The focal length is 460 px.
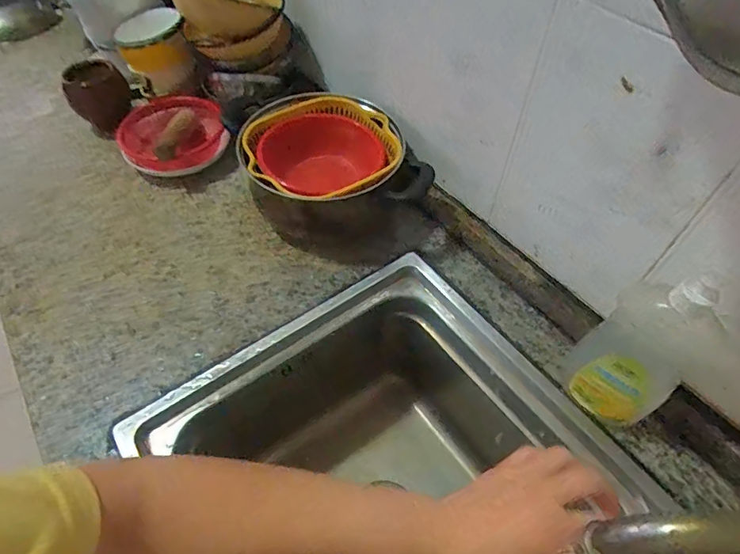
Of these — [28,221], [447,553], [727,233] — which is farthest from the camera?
[28,221]

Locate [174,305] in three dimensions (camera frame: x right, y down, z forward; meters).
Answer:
(-0.274, 0.040, 0.641)

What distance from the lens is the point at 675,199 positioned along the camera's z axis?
414 millimetres

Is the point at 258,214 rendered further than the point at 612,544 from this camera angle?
Yes

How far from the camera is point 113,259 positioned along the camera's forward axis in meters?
0.693

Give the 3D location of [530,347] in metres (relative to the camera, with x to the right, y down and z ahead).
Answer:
(0.207, 0.091, 0.589)

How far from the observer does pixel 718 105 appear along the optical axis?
0.348 m

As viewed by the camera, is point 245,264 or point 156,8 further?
point 156,8

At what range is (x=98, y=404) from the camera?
551mm

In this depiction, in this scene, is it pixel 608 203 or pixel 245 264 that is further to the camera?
pixel 245 264

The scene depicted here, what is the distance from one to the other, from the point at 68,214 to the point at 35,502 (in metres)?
0.665

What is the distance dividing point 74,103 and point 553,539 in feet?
3.884

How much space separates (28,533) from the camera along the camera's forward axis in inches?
8.47

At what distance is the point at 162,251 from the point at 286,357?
276 mm

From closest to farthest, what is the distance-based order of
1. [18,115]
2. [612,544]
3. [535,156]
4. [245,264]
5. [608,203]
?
[612,544] < [608,203] < [535,156] < [245,264] < [18,115]

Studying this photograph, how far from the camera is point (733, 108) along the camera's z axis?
341 millimetres

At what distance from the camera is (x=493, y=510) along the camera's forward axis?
12.45 inches

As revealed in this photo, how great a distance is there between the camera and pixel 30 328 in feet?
2.050

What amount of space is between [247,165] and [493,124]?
334 millimetres

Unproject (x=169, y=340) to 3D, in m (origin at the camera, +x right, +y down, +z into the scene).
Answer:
(-0.265, 0.084, 0.603)

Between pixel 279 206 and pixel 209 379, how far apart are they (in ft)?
0.803

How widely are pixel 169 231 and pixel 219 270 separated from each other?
123mm

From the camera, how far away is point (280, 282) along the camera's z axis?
2.162 feet
